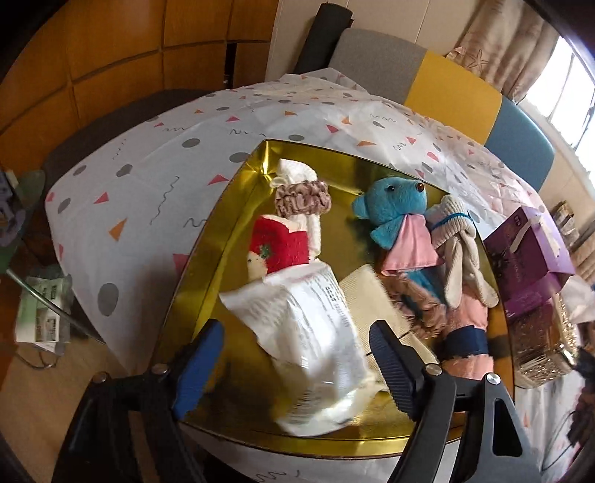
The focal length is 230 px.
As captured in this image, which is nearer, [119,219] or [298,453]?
[298,453]

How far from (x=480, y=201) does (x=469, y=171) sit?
0.17 m

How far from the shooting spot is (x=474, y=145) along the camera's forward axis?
606 millimetres

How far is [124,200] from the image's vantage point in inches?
8.78

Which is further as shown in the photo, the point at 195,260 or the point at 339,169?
the point at 339,169

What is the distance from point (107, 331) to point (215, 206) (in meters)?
0.15

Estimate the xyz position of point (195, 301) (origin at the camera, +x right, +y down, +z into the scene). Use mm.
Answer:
(-72, 30, 151)

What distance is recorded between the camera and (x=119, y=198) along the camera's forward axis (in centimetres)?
22.3

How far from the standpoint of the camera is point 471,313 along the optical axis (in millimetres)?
160

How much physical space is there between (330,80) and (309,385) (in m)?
1.07

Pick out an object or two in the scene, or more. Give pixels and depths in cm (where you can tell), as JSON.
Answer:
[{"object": "beige knitted toy", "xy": [461, 242], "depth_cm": 17.9}, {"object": "patterned tablecloth", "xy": [130, 193], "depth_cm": 23.0}, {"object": "blue stuffed bear", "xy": [394, 204], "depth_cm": 20.3}, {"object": "white rolled cloth", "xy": [295, 172], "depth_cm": 21.3}, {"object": "brownish scrunchie", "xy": [303, 198], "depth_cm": 20.0}, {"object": "purple box", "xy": [531, 253]}]

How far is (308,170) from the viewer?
0.22m

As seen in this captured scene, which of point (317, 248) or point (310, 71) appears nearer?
point (317, 248)

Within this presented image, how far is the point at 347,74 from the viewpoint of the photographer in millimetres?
731

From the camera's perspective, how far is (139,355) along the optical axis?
13.8cm

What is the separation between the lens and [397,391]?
7.4 centimetres

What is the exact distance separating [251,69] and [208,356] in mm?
1457

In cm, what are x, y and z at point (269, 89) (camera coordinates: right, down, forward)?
(-8.5, -54.8, 58.3)
